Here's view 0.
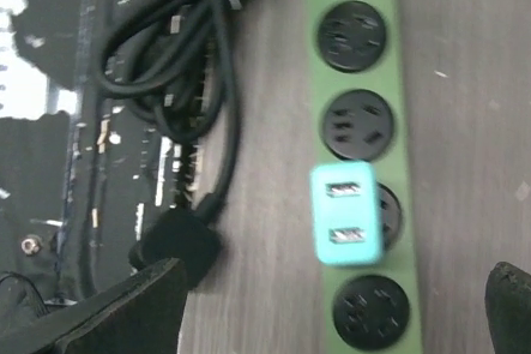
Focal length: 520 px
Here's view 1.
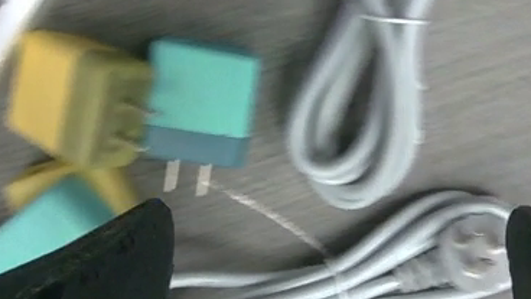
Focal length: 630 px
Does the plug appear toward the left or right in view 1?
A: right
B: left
B
